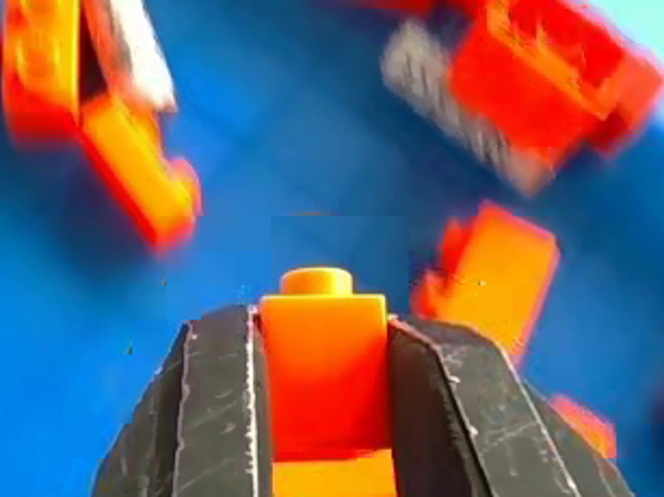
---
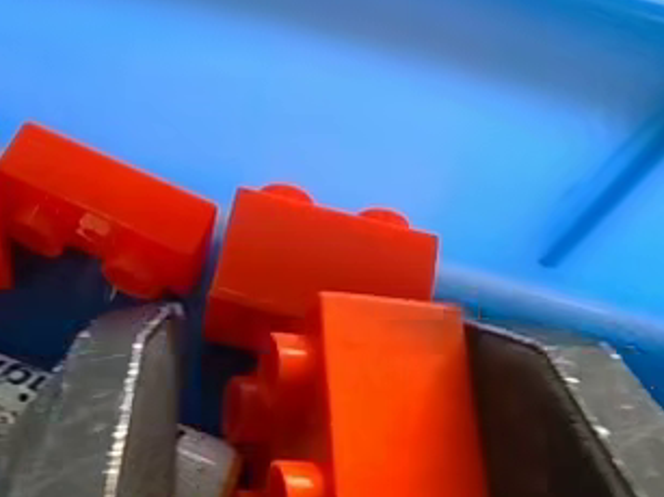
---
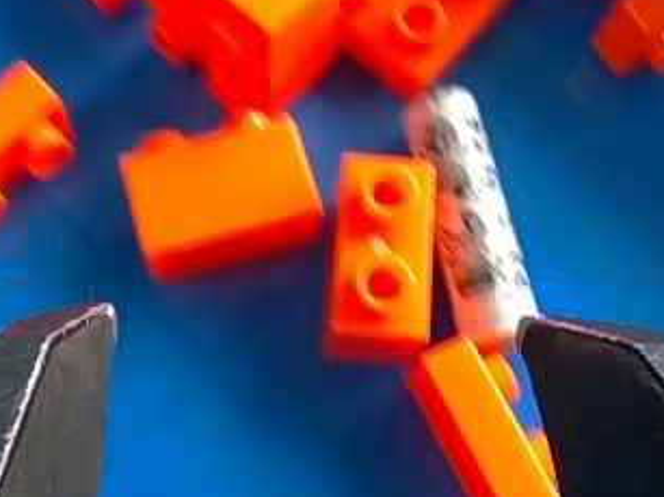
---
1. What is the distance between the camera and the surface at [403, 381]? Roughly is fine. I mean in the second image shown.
10 cm.
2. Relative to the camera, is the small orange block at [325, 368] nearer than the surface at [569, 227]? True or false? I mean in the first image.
True
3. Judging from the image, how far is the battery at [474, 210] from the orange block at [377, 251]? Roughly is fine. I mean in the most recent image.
Looks like 2 cm.
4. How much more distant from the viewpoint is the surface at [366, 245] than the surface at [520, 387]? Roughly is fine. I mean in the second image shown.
By about 4 cm.
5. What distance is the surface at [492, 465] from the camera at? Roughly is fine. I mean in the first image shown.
About 7 cm.
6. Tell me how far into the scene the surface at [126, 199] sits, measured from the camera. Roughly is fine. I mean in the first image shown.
Somewhere near 19 cm.
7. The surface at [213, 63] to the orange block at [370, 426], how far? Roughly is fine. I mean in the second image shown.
I'd say 5 cm.
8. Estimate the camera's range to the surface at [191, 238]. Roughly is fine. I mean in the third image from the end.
20 cm or so.
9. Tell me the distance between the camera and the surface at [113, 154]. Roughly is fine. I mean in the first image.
It's about 18 cm away.
